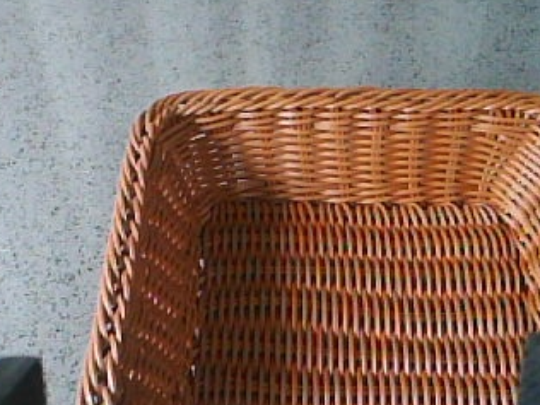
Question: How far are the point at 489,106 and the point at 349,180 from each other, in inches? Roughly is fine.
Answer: 3 in or so.

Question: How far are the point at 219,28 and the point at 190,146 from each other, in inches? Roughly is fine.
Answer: 7 in or so.

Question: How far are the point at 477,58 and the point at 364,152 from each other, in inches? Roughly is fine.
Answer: 6 in or so.

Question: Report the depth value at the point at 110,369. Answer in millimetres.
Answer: Around 348 mm.

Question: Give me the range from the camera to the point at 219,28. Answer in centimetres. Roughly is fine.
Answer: Roughly 61 cm from the viewpoint.

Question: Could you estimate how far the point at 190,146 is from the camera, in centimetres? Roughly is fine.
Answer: About 46 cm.

